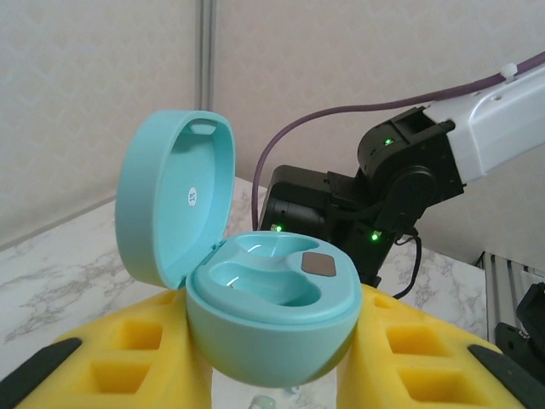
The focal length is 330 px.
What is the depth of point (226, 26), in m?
0.765
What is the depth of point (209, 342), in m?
0.071
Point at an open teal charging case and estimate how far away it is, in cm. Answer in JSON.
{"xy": [271, 318], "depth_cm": 6.5}
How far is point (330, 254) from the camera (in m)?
0.096
